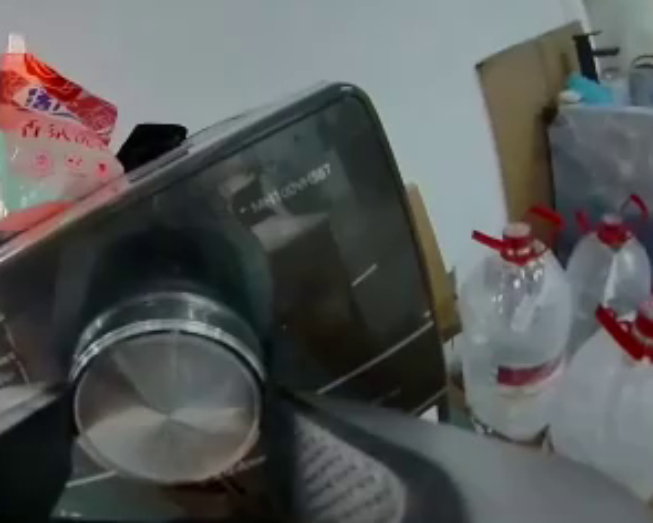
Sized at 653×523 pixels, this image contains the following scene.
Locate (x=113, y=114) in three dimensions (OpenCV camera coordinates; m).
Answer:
(-0.316, -0.237, 0.419)

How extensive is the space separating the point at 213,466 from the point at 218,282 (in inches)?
2.17

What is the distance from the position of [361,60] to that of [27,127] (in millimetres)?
858

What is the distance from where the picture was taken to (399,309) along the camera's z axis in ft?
0.458

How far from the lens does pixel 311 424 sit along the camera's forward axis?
0.080m

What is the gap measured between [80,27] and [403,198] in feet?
2.951

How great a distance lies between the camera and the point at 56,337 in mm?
79

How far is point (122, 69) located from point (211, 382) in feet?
2.818

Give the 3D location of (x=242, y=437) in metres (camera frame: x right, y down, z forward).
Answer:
(-0.020, 0.050, 0.089)

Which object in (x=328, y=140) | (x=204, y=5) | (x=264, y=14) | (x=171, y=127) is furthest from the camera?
(x=264, y=14)

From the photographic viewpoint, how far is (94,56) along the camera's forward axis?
58.3cm

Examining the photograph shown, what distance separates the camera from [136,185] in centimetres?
8.3

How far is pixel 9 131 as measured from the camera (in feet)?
0.707

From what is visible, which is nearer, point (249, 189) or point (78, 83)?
point (249, 189)

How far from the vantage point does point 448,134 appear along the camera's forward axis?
1.049 metres

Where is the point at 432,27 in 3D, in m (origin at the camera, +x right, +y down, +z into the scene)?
(0.365, -0.656, 0.921)

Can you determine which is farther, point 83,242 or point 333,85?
point 333,85

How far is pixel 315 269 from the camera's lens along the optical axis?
0.118m

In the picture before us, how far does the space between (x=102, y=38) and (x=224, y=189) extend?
0.850 m

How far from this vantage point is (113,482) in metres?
0.096

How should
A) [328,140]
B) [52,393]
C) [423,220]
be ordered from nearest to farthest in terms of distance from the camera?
1. [52,393]
2. [328,140]
3. [423,220]

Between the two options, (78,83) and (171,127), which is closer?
(171,127)
